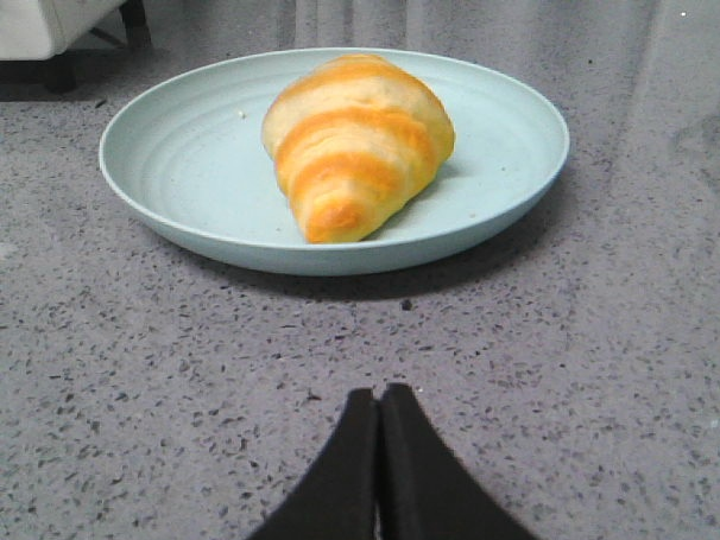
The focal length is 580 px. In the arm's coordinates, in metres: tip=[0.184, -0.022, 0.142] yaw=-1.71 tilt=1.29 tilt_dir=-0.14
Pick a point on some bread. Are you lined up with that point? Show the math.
Bread: pixel (358, 141)
Spot straight below the gripper: (394, 532)
Error right in the picture ≈ -0.007 m
Error up in the picture ≈ 0.138 m
Picture right, in the arm's axes = (cos(yaw), sin(yaw)) = (cos(-1.71), sin(-1.71)) = (-0.139, -0.990)
Picture up, in the arm's axes = (-sin(yaw), cos(yaw)) = (0.990, -0.139)
Move = error right × picture right + error up × picture up = -0.007 × (-0.139, -0.990) + 0.138 × (0.990, -0.139) = (0.138, -0.012) m
Target = tip + move = (0.184, -0.022) + (0.138, -0.012) = (0.322, -0.034) m
Length of the move = √(0.138² + (-0.012)²) = 0.139 m
Lined up (within 0.02 m)? 0.139 ≥ 0.02, so no
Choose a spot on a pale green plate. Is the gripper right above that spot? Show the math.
Pale green plate: pixel (180, 166)
Spot straight below the gripper: (394, 532)
Error right in the picture ≈ -0.095 m
Error up in the picture ≈ 0.181 m
Picture right, in the arm's axes = (cos(yaw), sin(yaw)) = (cos(-1.71), sin(-1.71)) = (-0.139, -0.990)
Picture up, in the arm's axes = (-sin(yaw), cos(yaw)) = (0.990, -0.139)
Move = error right × picture right + error up × picture up = -0.095 × (-0.139, -0.990) + 0.181 × (0.990, -0.139) = (0.192, 0.069) m
Target = tip + move = (0.184, -0.022) + (0.192, 0.069) = (0.376, 0.047) m
Length of the move = √(0.192² + 0.069²) = 0.204 m
Lined up (within 0.02 m)? 0.204 ≥ 0.02, so no
